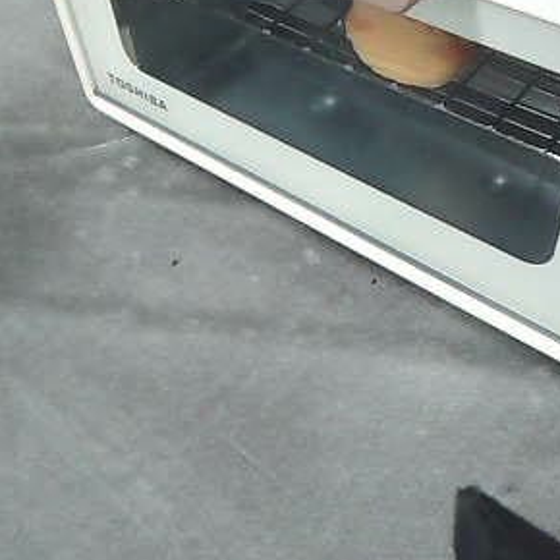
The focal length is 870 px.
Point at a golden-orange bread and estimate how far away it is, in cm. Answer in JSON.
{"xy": [398, 47], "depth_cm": 35.0}
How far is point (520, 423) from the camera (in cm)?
37.1
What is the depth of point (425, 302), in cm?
41.6
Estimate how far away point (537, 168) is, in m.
0.389
